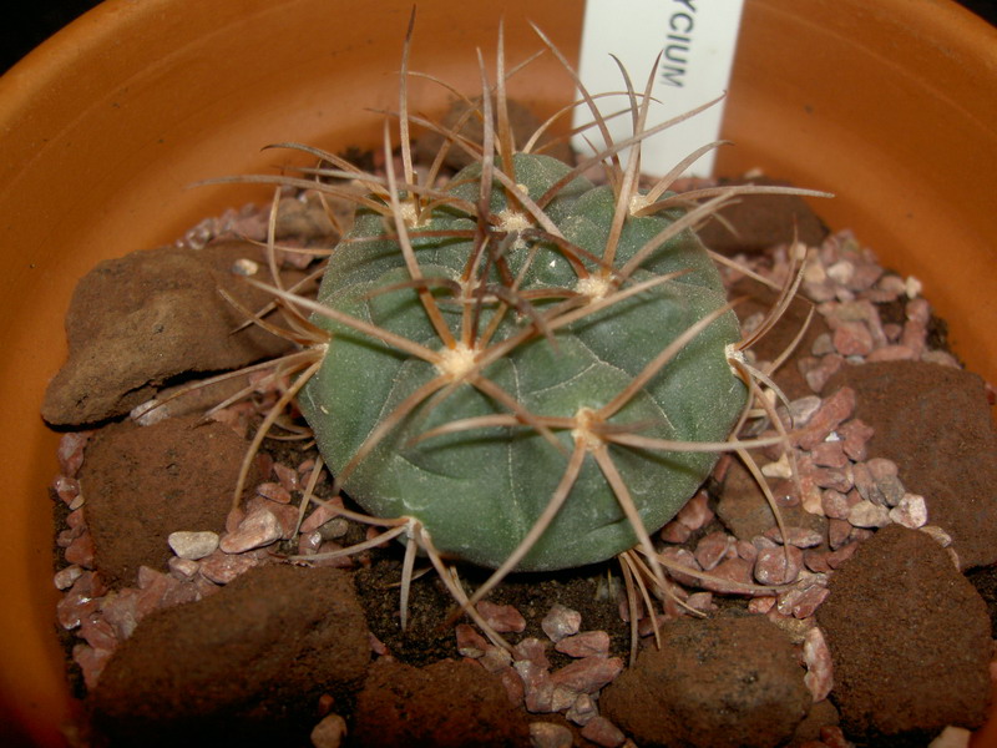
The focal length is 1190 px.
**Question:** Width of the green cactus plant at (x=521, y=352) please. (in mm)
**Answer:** 56

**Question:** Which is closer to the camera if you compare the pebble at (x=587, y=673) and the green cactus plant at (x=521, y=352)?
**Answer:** green cactus plant

